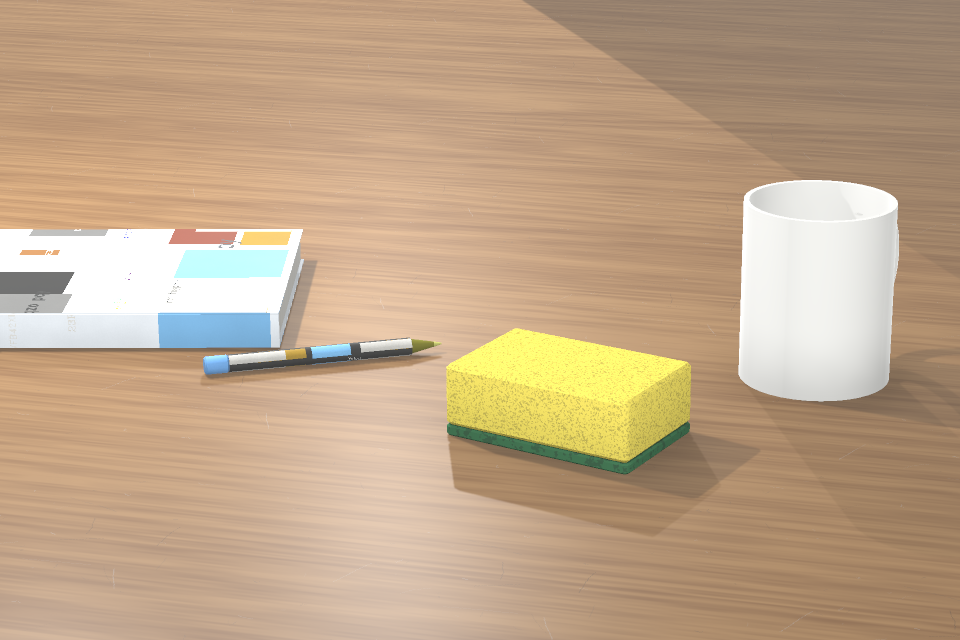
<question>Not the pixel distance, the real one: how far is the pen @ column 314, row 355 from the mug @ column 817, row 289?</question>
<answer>As the crow flies, the pen @ column 314, row 355 to the mug @ column 817, row 289 is 0.29 m.</answer>
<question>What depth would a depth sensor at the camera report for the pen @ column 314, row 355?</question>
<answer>In camera coordinates, the pen @ column 314, row 355 has a depth of 1.38 m.</answer>
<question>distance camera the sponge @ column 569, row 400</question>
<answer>The sponge @ column 569, row 400 appears at a camera distance of 1.23 m.</answer>
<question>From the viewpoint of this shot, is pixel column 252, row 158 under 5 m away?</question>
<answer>Yes.</answer>
